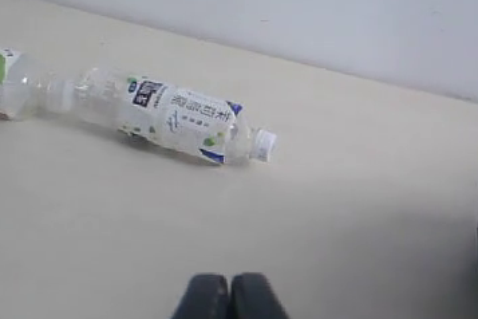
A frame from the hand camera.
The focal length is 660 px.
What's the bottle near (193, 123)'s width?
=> 6.0cm
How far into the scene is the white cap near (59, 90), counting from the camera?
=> 68.3cm
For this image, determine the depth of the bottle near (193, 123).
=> 64.1cm
